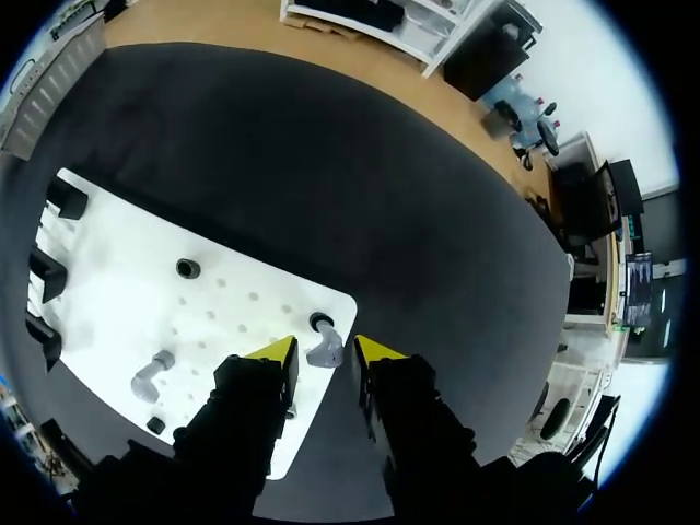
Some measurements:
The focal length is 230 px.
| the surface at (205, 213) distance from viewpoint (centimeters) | 12.6 |
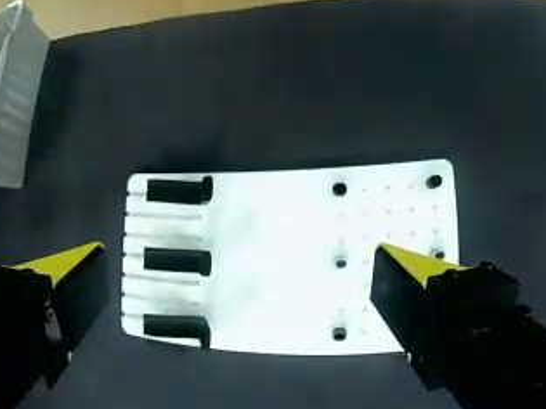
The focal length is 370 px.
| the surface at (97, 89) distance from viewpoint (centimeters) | 37.2 |
